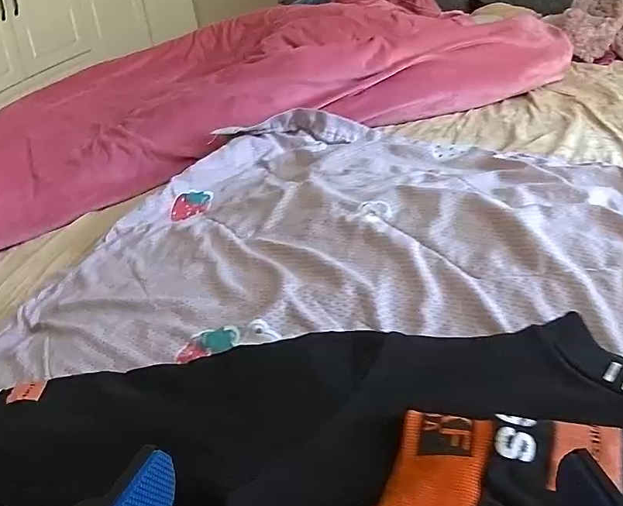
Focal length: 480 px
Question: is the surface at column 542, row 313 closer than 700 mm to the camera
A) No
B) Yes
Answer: B)

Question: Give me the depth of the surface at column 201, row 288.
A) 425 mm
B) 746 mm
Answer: A)

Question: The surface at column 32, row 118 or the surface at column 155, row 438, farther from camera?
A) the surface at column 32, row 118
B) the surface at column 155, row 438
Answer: A)

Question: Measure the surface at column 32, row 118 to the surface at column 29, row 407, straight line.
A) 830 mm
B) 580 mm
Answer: A)

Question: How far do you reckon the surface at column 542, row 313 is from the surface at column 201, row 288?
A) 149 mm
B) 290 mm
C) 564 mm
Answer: B)

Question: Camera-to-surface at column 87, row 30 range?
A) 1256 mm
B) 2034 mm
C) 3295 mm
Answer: B)

